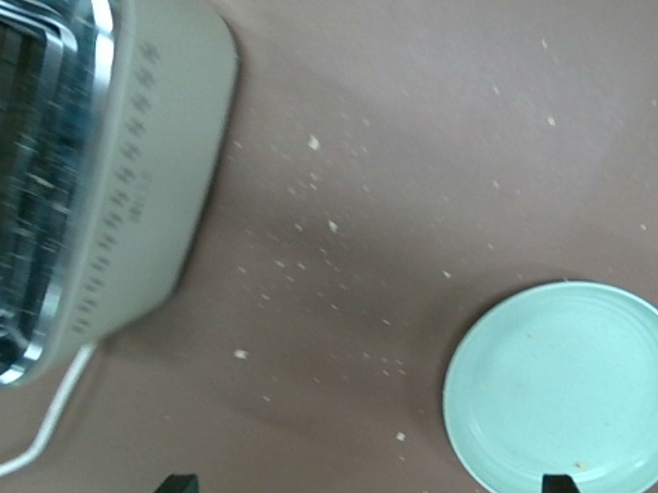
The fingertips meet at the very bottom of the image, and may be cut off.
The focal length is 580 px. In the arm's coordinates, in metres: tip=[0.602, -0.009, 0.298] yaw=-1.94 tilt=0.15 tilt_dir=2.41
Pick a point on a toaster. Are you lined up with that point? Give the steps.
Toaster: pixel (80, 75)
Where the gripper would land: (416, 258)
Offset right in the picture ≈ -0.148 m
Offset up in the picture ≈ 0.126 m
Picture right, in the arm's axes = (cos(yaw), sin(yaw)) = (cos(-1.94), sin(-1.94)) = (-0.361, -0.933)
Picture up, in the arm's axes = (-sin(yaw), cos(yaw)) = (0.933, -0.361)
Move = offset right · picture right + offset up · picture up = -0.148 · (-0.361, -0.933) + 0.126 · (0.933, -0.361) = (0.171, 0.093) m
New position = tip + move = (0.602, -0.009) + (0.171, 0.093) = (0.773, 0.084) m
Length of the move = √(0.171² + 0.093²) = 0.195 m
Lined up (within 0.02 m)? 0.195 ≥ 0.02, so no
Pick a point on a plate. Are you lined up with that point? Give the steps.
Plate: pixel (572, 380)
Where the gripper would land: (416, 258)
Offset right in the picture ≈ 0.126 m
Offset up in the picture ≈ -0.100 m
Picture right, in the arm's axes = (cos(yaw), sin(yaw)) = (cos(-1.94), sin(-1.94)) = (-0.361, -0.933)
Picture up, in the arm's axes = (-sin(yaw), cos(yaw)) = (0.933, -0.361)
Move = offset right · picture right + offset up · picture up = 0.126 · (-0.361, -0.933) + (-0.100) · (0.933, -0.361) = (-0.139, -0.081) m
New position = tip + move = (0.602, -0.009) + (-0.139, -0.081) = (0.463, -0.090) m
Length of the move = √((-0.139)² + (-0.081)²) = 0.161 m
Lined up (within 0.02 m)? 0.161 ≥ 0.02, so no
